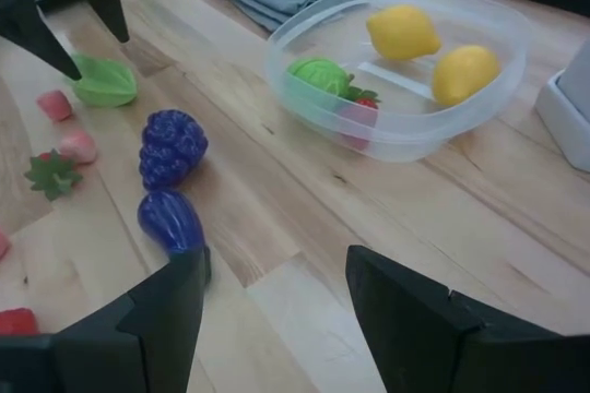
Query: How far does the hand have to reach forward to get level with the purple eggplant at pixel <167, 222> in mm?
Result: 108mm
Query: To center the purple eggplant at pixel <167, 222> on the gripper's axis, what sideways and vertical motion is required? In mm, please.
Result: Left: 58mm and down: 37mm
